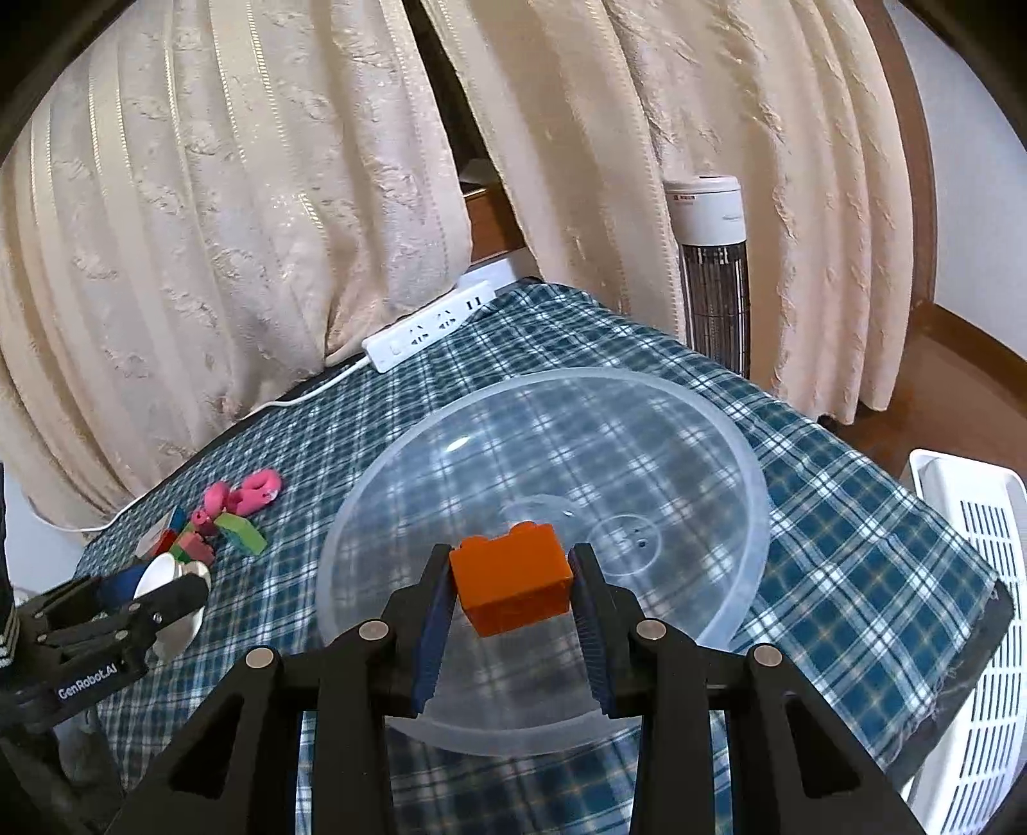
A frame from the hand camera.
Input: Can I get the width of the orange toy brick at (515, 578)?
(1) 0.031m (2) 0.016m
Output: (1) 0.031m
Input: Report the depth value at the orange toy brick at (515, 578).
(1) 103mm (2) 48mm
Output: (1) 103mm
